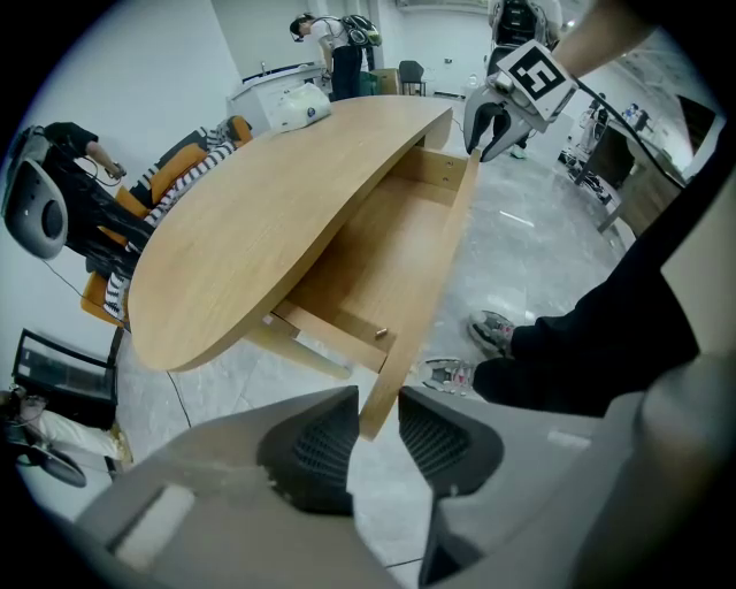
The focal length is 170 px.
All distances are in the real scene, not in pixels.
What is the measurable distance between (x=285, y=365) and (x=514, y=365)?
2.072ft

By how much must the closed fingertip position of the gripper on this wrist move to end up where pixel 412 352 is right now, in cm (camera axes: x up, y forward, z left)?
(1.8, 0.3, -1.9)

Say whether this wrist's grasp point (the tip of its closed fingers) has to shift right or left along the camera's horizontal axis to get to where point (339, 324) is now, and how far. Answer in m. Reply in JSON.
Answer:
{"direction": "left", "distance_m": 0.045}

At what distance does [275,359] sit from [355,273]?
0.491m

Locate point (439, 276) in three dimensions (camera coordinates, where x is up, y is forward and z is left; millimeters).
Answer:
(17, 125, -50)

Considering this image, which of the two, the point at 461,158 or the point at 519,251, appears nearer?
the point at 461,158

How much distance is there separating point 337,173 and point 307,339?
501 millimetres

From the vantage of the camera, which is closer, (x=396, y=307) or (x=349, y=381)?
(x=396, y=307)

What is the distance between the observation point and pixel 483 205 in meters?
0.735

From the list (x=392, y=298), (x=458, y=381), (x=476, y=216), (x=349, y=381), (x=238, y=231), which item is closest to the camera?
(x=238, y=231)

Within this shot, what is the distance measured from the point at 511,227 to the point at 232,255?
1.000 metres

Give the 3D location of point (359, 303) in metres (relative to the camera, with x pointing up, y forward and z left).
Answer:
(-0.004, 0.201, 0.016)

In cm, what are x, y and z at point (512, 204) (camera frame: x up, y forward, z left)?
(52.8, 73.1, -76.6)

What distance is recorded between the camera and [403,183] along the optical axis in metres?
0.283

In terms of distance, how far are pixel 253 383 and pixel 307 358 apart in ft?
1.356

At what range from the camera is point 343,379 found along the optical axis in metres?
0.468

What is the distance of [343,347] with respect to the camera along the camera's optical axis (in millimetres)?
128

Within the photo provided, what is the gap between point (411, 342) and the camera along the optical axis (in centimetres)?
11.5

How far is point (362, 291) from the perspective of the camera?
207 mm

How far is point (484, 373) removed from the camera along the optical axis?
13.56 inches

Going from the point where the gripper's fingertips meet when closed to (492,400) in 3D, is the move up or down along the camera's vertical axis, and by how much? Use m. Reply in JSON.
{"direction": "down", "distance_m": 0.164}

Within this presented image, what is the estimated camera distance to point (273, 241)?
0.401 ft

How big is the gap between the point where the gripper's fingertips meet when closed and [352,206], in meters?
0.141

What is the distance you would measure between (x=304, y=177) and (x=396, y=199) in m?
0.160

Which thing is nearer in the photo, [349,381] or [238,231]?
[238,231]

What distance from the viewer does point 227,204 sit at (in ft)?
0.547

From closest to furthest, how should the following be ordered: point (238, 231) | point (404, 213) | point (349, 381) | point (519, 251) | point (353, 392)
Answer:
point (353, 392), point (238, 231), point (404, 213), point (349, 381), point (519, 251)
